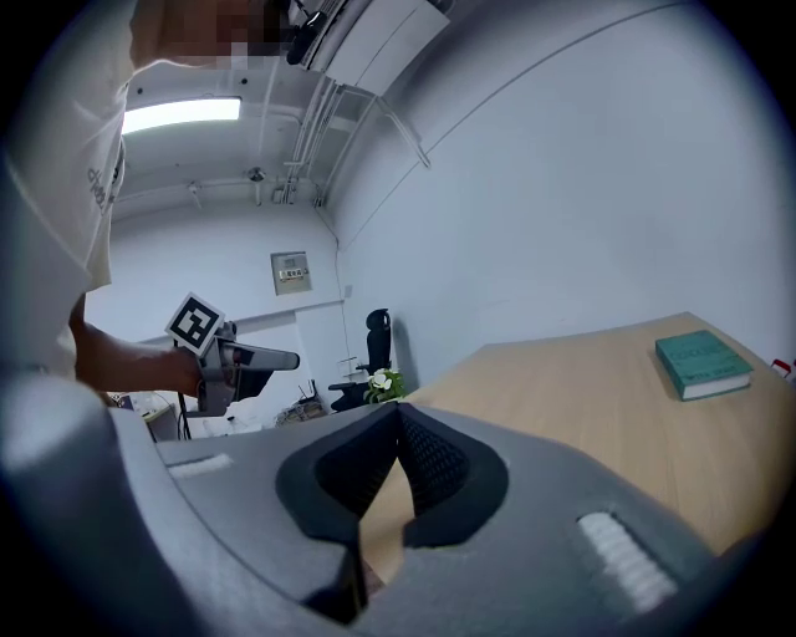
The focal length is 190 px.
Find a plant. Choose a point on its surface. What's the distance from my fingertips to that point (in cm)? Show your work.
Where the fingertips would meet: pixel (385, 406), depth ≈ 10.7 cm
Plant: pixel (386, 386), depth ≈ 49.1 cm
Ahead = object depth - fingertip depth = 49.1 - 10.7 = 38.4 cm
Right of the fingertips ≈ -2.3 cm
Down from the fingertips ≈ 13.1 cm
Distance = √(ahead² + right² + down²) = √(38.4² + (-2.3)² + 13.1²) = 40.6 cm
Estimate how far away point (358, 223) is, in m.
1.898
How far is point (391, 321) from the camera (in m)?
1.786
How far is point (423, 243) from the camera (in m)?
1.285
